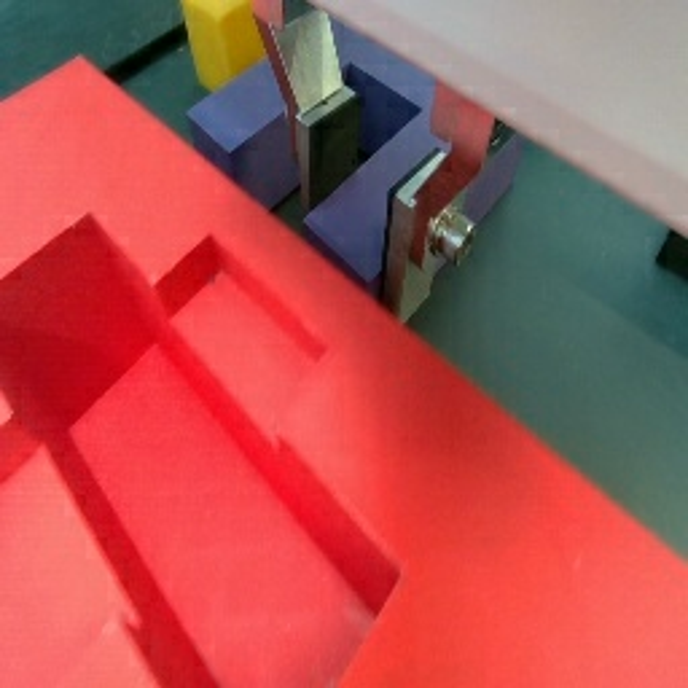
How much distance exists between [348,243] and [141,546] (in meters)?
0.095

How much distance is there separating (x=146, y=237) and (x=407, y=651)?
0.299 ft

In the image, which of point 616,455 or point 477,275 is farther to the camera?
point 477,275

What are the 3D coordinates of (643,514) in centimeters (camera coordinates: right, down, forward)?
(9.0, 3.7, 12.1)

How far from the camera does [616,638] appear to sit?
61mm

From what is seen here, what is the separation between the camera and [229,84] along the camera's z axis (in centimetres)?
19.3

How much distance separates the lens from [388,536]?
0.070 metres

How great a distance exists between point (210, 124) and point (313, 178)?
5.9 centimetres

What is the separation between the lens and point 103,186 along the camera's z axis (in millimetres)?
115

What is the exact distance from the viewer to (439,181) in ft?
0.369

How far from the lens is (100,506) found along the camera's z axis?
0.352ft

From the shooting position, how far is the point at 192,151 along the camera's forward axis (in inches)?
4.75

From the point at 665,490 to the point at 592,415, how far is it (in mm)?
24

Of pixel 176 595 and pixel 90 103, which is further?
pixel 90 103

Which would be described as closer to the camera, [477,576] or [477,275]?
[477,576]

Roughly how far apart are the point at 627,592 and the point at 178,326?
0.324 ft

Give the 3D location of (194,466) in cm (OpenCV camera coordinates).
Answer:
(-4.2, 2.7, 12.6)

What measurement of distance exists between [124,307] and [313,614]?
8.9cm

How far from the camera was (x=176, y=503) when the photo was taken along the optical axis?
12.1 centimetres

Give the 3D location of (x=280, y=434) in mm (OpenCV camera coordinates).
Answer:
(-10, 12, 79)

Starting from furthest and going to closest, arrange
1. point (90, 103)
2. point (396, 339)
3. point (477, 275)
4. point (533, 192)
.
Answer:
1. point (533, 192)
2. point (477, 275)
3. point (90, 103)
4. point (396, 339)

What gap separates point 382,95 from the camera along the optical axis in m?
0.195

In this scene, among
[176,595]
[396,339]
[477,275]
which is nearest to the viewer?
[396,339]
